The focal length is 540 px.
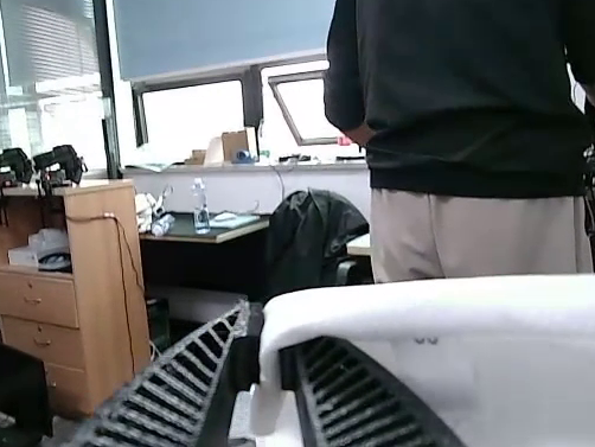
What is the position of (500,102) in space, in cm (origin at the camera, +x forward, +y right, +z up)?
(73.3, 27.4, 16.3)

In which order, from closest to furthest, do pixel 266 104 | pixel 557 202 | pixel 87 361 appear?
pixel 557 202, pixel 87 361, pixel 266 104

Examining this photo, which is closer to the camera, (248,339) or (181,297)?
(248,339)

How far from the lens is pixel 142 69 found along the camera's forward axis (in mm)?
2811

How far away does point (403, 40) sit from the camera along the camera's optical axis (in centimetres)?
78.6

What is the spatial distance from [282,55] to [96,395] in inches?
60.34

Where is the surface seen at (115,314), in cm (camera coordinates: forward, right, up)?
(192.9, -65.5, -32.8)

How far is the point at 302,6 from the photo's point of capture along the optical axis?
2.24 m

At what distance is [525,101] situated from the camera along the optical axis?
0.73 metres

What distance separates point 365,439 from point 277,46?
2.38 m

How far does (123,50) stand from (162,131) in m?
0.46

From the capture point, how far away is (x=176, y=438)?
0.09 metres

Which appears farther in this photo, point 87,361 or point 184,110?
point 184,110

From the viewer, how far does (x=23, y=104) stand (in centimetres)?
269.0

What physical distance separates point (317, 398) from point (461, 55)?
28.76 inches

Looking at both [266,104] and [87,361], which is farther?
[266,104]

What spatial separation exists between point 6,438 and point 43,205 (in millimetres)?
848

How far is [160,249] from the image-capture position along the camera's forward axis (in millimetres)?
2490

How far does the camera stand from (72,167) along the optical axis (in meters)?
1.97

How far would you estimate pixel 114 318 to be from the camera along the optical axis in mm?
1928

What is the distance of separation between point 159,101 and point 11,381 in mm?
1624

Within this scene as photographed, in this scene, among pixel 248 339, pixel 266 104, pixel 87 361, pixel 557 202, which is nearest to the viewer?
pixel 248 339

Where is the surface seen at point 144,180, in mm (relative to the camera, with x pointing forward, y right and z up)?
(2809, -805, 224)
